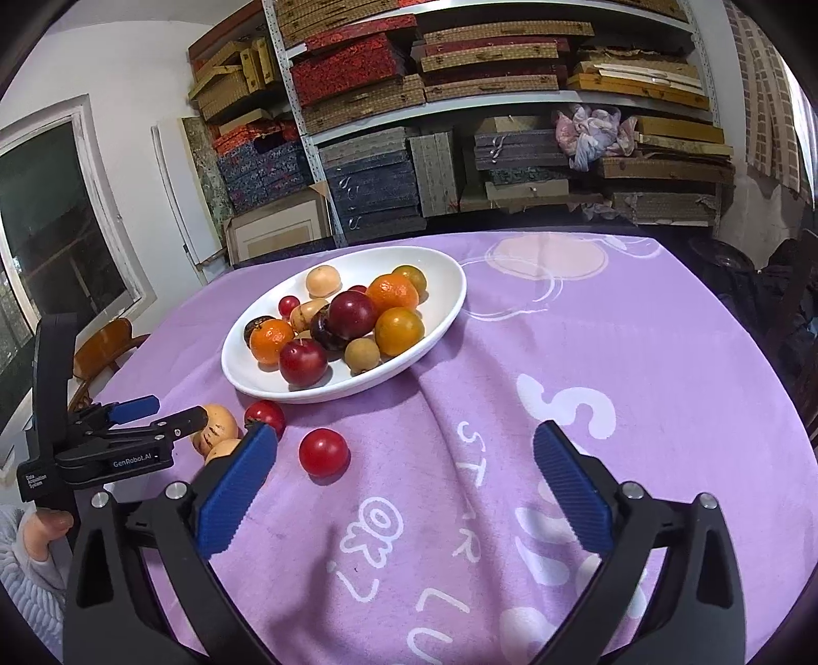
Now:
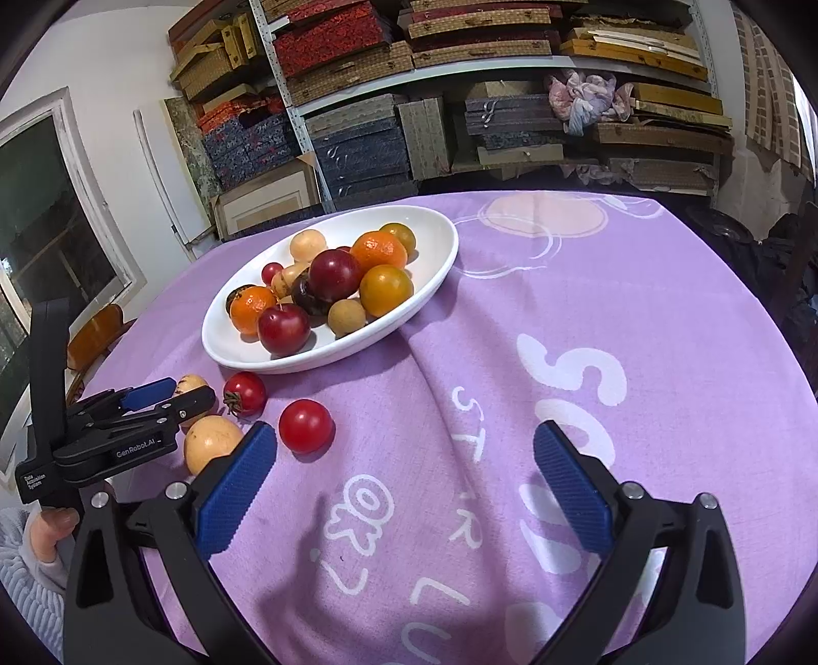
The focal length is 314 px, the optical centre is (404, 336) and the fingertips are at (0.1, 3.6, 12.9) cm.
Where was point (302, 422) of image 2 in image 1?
[321, 449]
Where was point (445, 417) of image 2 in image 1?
[450, 448]
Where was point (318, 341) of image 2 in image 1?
[334, 374]
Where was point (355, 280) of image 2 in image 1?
[371, 320]
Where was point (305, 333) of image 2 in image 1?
[323, 367]
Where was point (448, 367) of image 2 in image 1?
[455, 403]
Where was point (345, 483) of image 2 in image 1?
[361, 504]
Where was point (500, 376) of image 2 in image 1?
[501, 412]
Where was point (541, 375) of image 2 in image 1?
[537, 412]
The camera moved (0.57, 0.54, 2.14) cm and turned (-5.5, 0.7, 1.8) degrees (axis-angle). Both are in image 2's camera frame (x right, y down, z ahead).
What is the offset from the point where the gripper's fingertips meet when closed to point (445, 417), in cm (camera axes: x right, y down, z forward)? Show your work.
In image 1: (450, 448)
Lens distortion: small
Without the rotation = (450, 448) rotated by (5.5, -0.7, -1.8) degrees = (448, 414)
Shift in x = 448 − 445 = 3 px, too small to triangulate
Depth by eye ≈ 16.0 cm
Right of the camera ≈ 2.1 cm
Down from the camera ≈ 4.3 cm
Offset = (right, down, depth) − fingertips = (2.1, 4.3, 16.0) − (0.1, 3.6, 12.9) = (2.0, 0.7, 3.1) cm
Between the fingers? no
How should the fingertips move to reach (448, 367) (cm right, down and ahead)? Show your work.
In image 1: (455, 403)
Lens distortion: small
Without the rotation = (455, 403) rotated by (5.5, -0.7, -1.8) degrees = (452, 370)
Shift in x = 452 − 448 = 4 px, too small to triangulate
Depth by eye ≈ 18.1 cm
Right of the camera = (x − centre x) × depth / focal length = (448 − 404) × 18.1 / 314 = 2.5 cm
Down from the camera = (y − centre y) × depth / focal length = (367 − 336) × 18.1 / 314 = 1.8 cm
Offset = (right, down, depth) − fingertips = (2.5, 1.8, 18.1) − (0.1, 3.6, 12.9) = (2.4, -1.8, 5.2) cm
Between the fingers? no
